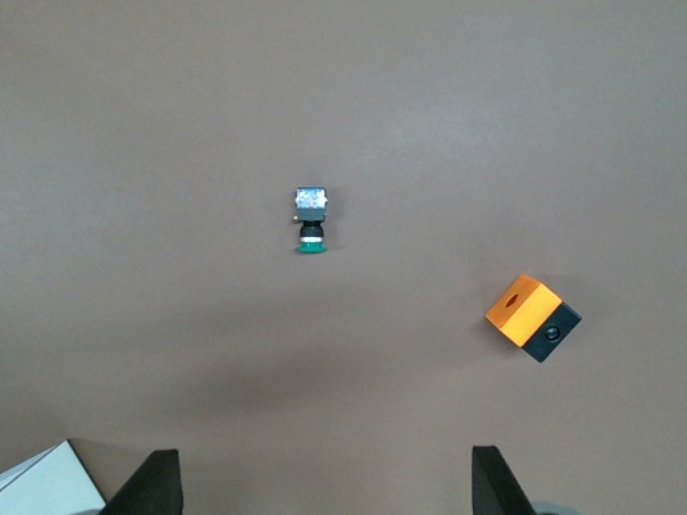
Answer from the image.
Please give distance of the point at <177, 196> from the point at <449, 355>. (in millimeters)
403 millimeters.
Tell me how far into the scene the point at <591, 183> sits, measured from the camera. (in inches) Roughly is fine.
24 inches.
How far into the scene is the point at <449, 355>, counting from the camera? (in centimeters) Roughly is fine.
64 centimeters.
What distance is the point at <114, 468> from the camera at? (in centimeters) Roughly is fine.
68 centimeters.
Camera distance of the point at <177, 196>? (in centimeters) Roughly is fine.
63 centimeters.
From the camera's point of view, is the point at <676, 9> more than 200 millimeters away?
Yes.
